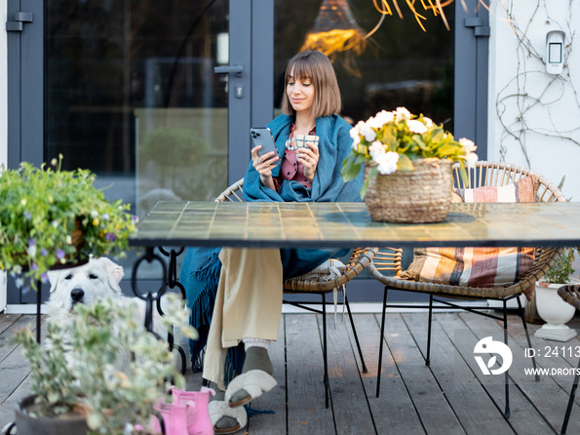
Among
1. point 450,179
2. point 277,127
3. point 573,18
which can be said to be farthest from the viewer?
point 573,18

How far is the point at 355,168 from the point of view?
6.64 ft

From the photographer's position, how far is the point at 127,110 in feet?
12.3

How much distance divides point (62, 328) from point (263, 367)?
2.55ft

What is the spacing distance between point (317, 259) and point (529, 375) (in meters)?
0.99

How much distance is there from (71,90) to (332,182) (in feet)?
5.60

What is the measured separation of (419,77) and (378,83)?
217 millimetres

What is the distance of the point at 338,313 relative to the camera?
383cm

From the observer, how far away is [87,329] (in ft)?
4.95

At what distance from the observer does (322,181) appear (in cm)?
269

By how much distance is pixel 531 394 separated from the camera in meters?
2.62

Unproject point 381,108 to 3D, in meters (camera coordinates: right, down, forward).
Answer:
(0.46, -0.55, 3.74)

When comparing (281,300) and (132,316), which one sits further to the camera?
(281,300)

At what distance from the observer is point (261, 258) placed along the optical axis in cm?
235

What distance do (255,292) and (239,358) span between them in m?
0.25

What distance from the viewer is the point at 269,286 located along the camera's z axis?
2.33m

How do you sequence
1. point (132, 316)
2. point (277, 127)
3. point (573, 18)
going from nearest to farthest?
point (132, 316)
point (277, 127)
point (573, 18)

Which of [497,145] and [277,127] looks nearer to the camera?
[277,127]

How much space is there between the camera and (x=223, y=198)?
2.96 m

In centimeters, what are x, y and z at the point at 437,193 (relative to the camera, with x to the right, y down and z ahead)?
(39, -6, 197)

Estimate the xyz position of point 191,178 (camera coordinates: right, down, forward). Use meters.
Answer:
(-0.51, -0.20, 3.82)

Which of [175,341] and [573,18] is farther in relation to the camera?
[573,18]

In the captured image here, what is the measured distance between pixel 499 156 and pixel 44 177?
8.28 ft
